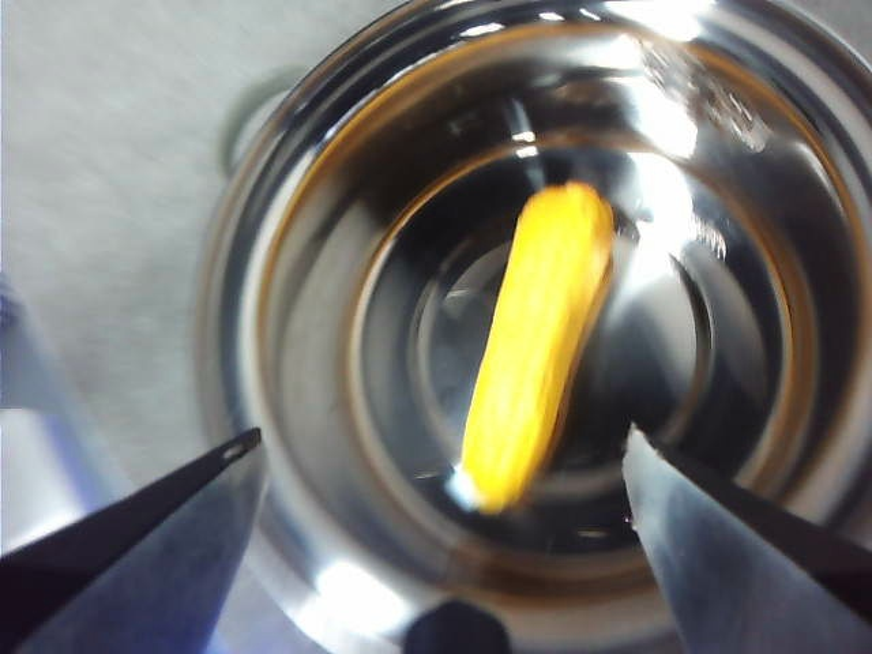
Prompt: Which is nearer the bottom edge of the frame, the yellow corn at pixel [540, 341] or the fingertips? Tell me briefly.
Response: The fingertips are nearer the bottom of the frame than the yellow corn at pixel [540, 341].

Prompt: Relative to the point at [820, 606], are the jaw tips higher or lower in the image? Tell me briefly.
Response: The jaw tips are higher in the image.

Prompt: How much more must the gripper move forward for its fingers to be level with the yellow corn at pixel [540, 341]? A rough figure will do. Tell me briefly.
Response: 10cm in the pointing direction.

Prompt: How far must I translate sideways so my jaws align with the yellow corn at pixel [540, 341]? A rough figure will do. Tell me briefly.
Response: Roughly 4cm to the right for the yellow corn at pixel [540, 341].

